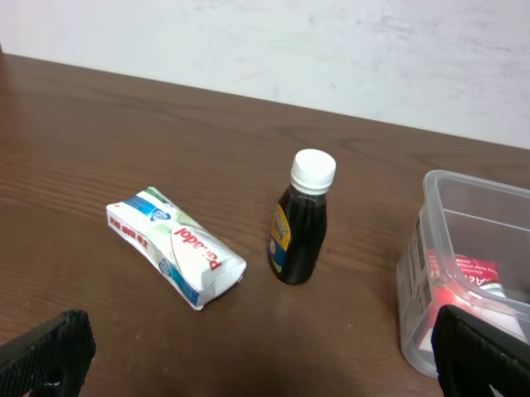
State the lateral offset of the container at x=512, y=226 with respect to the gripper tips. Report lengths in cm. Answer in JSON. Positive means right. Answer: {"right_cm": 21.1}
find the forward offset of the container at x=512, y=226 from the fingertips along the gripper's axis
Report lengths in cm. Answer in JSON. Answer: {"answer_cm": 17.9}
